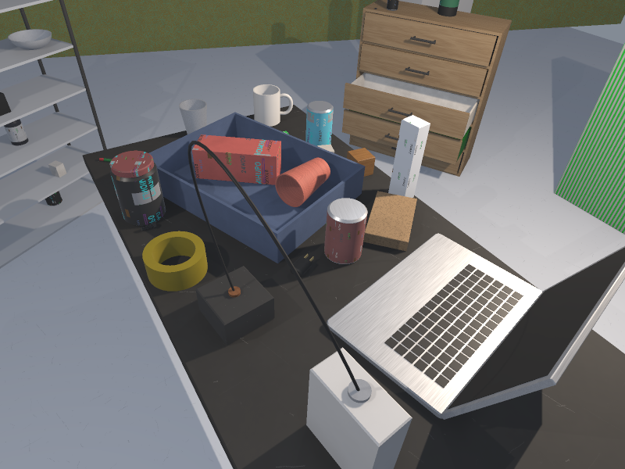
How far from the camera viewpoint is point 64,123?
1990 mm

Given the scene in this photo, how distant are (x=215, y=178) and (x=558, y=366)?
81.1cm

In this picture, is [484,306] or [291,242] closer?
[484,306]

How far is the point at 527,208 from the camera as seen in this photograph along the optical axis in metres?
2.25

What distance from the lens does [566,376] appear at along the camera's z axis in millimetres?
708

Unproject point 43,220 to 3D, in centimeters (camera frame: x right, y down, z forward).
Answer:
(-120.1, -6.4, 202.6)

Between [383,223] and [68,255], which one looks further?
[68,255]

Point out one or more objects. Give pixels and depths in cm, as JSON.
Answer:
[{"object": "mug", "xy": [269, 104], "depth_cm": 124.5}, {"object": "jar", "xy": [137, 187], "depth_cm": 87.5}, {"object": "cup", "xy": [305, 178], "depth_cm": 96.7}, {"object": "box", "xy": [408, 155], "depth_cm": 96.4}]

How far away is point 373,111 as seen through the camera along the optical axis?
7.429 feet

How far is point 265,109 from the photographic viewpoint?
4.110 ft

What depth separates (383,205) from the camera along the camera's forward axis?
3.233 ft

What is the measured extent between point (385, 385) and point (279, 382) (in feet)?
0.53

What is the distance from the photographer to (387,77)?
2323mm

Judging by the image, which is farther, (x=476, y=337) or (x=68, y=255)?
(x=68, y=255)

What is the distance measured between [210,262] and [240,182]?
10.51 inches

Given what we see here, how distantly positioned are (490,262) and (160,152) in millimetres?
747

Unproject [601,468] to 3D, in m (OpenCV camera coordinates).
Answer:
(0.384, 0.311, 0.603)

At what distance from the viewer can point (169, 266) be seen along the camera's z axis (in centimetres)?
78.7
